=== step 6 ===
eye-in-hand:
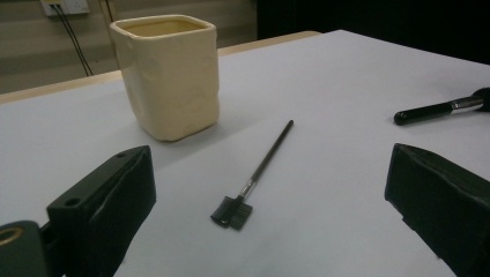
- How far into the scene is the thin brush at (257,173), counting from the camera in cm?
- Around 23.1 centimetres
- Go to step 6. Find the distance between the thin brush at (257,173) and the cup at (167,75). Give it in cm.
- Around 11.8 centimetres
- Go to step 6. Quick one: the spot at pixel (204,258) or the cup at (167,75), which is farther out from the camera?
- The cup at (167,75)
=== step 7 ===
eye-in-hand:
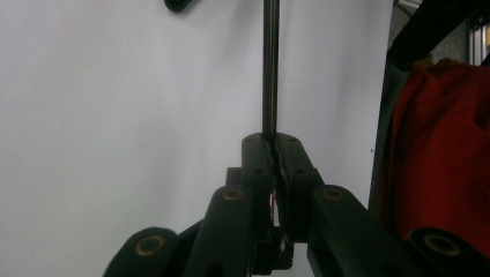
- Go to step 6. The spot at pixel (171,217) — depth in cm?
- Around 19.4 centimetres
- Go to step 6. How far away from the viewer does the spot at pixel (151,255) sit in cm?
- Around 16.9 centimetres
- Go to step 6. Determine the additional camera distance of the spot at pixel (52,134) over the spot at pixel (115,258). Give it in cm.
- Around 20.6 centimetres
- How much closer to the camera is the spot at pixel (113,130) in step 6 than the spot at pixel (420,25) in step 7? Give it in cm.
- 10.7 centimetres
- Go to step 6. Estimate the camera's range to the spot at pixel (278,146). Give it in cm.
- Around 26.7 centimetres
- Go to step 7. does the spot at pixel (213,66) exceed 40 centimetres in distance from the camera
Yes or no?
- No
